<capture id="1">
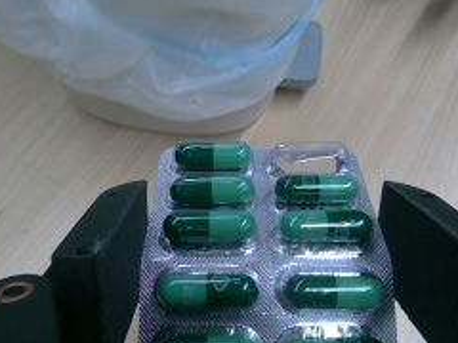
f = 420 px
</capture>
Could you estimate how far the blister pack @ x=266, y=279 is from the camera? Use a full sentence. The blister pack @ x=266, y=279 sits 8.0 cm from the camera.
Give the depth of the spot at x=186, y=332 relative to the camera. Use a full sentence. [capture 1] The camera is separated from the spot at x=186, y=332 by 7.6 cm.
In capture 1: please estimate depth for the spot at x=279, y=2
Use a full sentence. The estimated depth of the spot at x=279, y=2 from the camera is 22.0 cm.
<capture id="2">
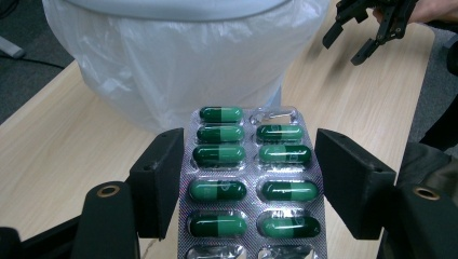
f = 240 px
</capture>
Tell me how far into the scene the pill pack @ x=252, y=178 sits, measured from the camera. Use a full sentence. The distance between the camera and the pill pack @ x=252, y=178 comes out to 8.1 cm.
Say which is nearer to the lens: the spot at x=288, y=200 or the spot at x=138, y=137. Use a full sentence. For the spot at x=288, y=200 versus the spot at x=138, y=137, closer to the camera is the spot at x=288, y=200.
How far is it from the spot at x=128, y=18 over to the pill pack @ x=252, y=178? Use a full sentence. The direct distance between the spot at x=128, y=18 and the pill pack @ x=252, y=178 works out to 14.1 cm.
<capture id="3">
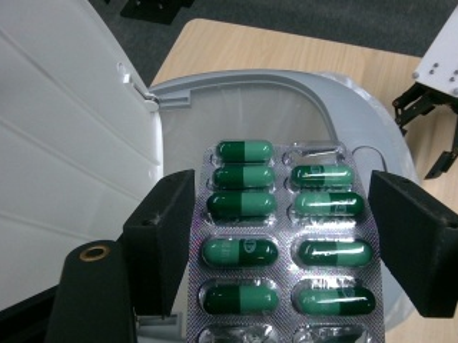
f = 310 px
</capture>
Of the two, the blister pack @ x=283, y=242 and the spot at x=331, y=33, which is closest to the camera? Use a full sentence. Between the blister pack @ x=283, y=242 and the spot at x=331, y=33, the lens is nearest to the blister pack @ x=283, y=242.
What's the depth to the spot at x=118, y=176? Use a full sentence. The distance between the camera and the spot at x=118, y=176 comes out to 19.2 cm.
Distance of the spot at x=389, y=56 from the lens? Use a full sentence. Measured from the camera, the spot at x=389, y=56 is 49.7 cm away.
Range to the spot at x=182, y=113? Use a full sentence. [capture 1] Seen from the camera, the spot at x=182, y=113 lies at a depth of 25.2 cm.
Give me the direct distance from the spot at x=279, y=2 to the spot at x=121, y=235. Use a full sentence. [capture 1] distance from the spot at x=279, y=2 to the spot at x=121, y=235 is roughly 18.1 cm
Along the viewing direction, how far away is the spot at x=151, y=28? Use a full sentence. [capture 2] Seen from the camera, the spot at x=151, y=28 lies at a depth of 15.8 cm.
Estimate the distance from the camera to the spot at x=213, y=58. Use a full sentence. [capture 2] The range from the camera to the spot at x=213, y=58 is 17.2 cm.
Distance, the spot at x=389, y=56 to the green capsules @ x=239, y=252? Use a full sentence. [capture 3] In the real scene, the spot at x=389, y=56 and the green capsules @ x=239, y=252 are separated by 54.2 cm, point to point.
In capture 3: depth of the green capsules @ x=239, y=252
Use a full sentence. Looking through the camera, the green capsules @ x=239, y=252 are about 7.6 cm away.
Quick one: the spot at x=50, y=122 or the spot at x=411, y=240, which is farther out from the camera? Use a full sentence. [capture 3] Comparing the spot at x=50, y=122 and the spot at x=411, y=240, the more distant object is the spot at x=50, y=122.
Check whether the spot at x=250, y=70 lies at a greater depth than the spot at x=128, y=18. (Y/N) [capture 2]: Y
